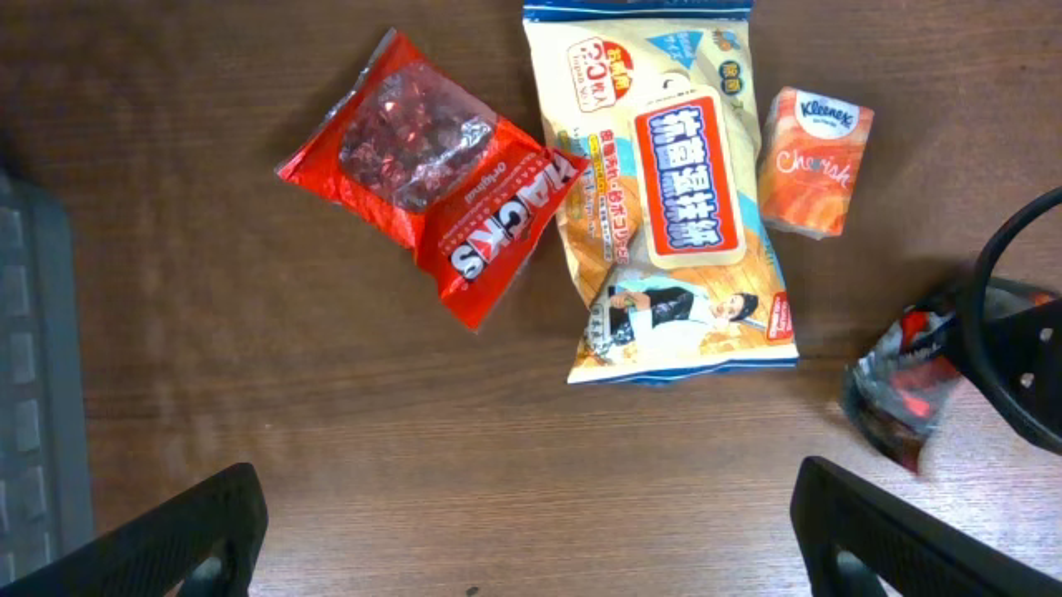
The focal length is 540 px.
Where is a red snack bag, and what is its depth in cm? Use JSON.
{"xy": [415, 156], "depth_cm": 29.9}
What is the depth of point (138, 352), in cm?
34.0
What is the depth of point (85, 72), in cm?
33.9
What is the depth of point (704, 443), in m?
0.33
